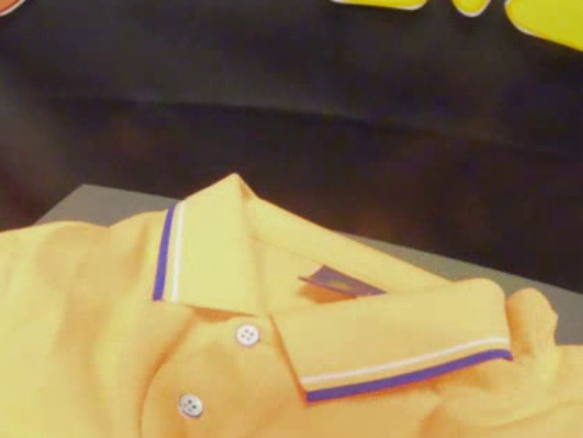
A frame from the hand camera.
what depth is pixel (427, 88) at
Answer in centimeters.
51.2
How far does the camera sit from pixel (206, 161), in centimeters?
62.3
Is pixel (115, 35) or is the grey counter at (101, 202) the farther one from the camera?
pixel (115, 35)
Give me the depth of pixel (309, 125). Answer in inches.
22.4
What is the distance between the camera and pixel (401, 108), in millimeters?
535
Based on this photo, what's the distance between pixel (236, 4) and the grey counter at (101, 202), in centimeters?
35.3
